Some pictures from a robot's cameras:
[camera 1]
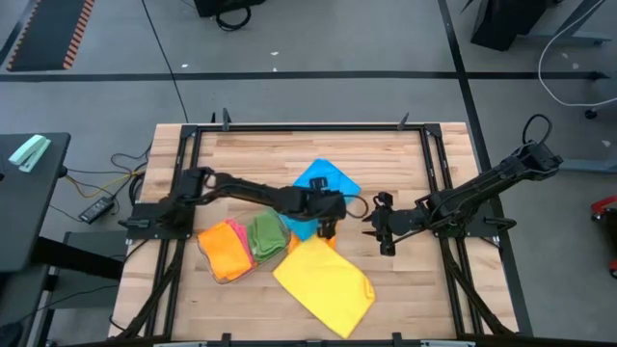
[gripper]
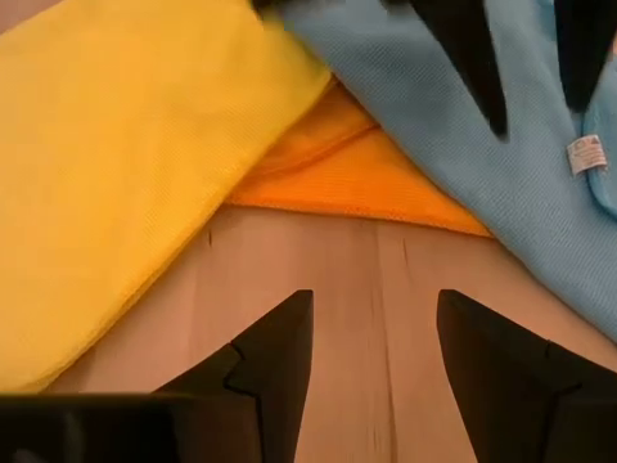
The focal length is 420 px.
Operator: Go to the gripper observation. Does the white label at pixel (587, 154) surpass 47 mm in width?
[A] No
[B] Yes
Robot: [A] No
